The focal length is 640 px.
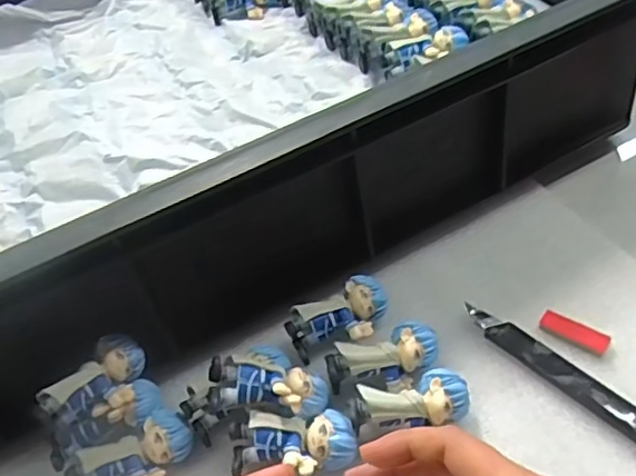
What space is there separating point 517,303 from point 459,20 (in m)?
0.213

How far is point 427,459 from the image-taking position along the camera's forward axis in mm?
274

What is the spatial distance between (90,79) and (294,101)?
17.5cm

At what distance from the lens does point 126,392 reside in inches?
13.53

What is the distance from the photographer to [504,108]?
0.389 meters

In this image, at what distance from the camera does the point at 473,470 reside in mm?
260

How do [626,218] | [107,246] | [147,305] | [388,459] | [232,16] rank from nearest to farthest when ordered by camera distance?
[388,459] < [107,246] < [147,305] < [626,218] < [232,16]

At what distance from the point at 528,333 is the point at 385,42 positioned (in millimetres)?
226

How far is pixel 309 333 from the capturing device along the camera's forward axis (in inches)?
14.71

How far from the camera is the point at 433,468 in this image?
0.278 m

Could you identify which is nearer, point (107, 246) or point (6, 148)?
point (107, 246)

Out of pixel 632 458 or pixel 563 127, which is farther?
pixel 563 127

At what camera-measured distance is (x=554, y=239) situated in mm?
416

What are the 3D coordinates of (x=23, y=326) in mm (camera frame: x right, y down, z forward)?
(-150, 45, 327)

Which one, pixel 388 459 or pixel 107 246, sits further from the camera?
pixel 107 246

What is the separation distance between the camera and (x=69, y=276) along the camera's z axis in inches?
12.25

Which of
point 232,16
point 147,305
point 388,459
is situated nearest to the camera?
point 388,459

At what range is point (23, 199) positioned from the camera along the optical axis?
41.5cm

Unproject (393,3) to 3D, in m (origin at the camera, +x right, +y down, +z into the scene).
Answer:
(0.058, -0.180, 0.496)

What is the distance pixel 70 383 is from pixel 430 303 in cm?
20.8

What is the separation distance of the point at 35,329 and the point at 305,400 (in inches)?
5.71

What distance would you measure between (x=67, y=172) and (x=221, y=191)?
0.141m

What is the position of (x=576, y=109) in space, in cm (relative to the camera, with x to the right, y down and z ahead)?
(17.5, -8.7, 43.8)
